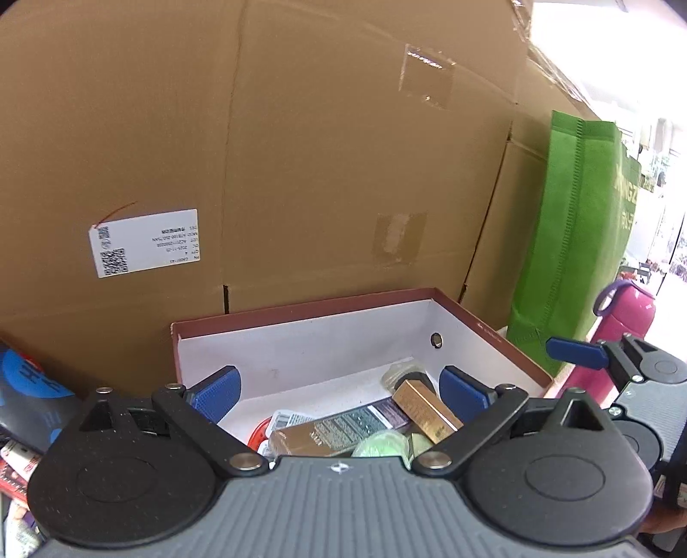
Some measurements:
### How far away does the point at x=349, y=169 sit from the point where this was shot?
23.2 cm.

### Between the point at x=107, y=111 and the point at x=289, y=189, how much farther out is the latter?
9.1 cm.

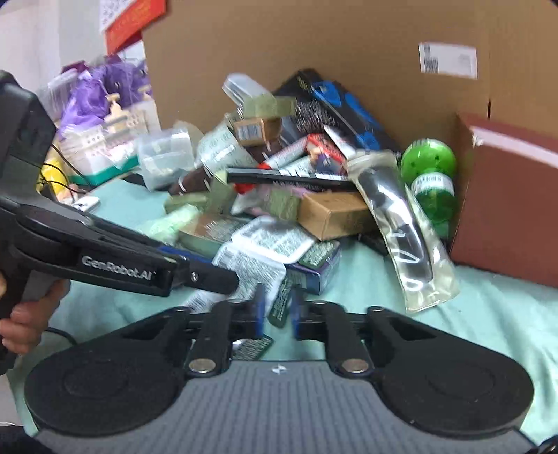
### How far away does the point at x=279, y=147 sit from the point where this was shot?
28.1 cm.

### Between the point at x=441, y=224 and the point at x=114, y=103, how much farther out is the latter?
32.9 cm.

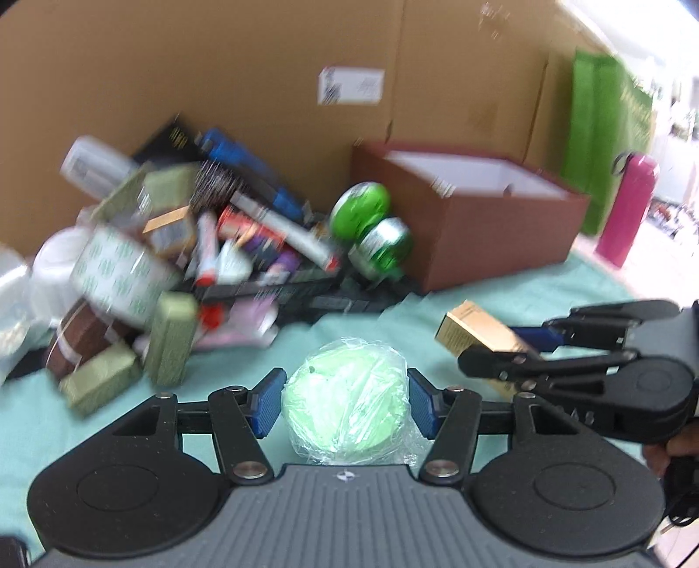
### How far away does the point at x=375, y=319 sit from the point where this was shot?
25.5 cm.

### Between the point at x=377, y=223 and the point at x=610, y=171, how much farther out is the latter?
9.4 cm.

